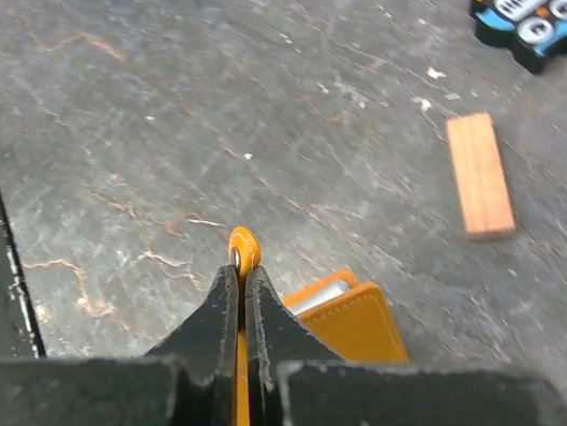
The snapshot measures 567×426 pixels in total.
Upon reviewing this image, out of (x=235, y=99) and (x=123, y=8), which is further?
(x=123, y=8)

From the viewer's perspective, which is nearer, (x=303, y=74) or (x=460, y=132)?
(x=460, y=132)

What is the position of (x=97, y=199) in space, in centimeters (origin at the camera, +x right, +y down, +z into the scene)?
(-15.6, -1.2, 37.7)

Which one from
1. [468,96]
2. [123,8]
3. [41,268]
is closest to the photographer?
[468,96]

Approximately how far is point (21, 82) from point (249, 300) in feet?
1.53

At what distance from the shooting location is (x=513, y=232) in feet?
0.90

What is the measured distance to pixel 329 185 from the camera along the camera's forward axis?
31.9 centimetres

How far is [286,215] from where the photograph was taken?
320 mm

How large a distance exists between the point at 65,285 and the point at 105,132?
0.14 metres

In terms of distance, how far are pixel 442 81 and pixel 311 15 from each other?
0.12 meters

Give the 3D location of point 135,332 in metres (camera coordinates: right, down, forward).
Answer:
(-0.106, 0.085, 0.322)

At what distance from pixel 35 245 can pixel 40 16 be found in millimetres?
277

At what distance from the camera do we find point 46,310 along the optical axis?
0.35 metres

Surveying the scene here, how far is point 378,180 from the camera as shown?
1.017 ft

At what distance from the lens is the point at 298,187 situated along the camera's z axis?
0.33 metres

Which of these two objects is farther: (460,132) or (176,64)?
(176,64)

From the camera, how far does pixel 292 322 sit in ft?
0.32

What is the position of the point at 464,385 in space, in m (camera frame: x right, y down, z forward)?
(0.013, 0.012, 0.034)

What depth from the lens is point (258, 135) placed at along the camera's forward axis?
1.150ft

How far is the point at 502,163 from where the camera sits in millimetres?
291

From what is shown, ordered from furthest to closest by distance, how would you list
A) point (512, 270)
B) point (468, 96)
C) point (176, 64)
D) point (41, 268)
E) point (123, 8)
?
point (123, 8) → point (176, 64) → point (41, 268) → point (468, 96) → point (512, 270)

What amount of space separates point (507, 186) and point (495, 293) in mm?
65

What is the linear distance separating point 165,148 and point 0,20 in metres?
0.32
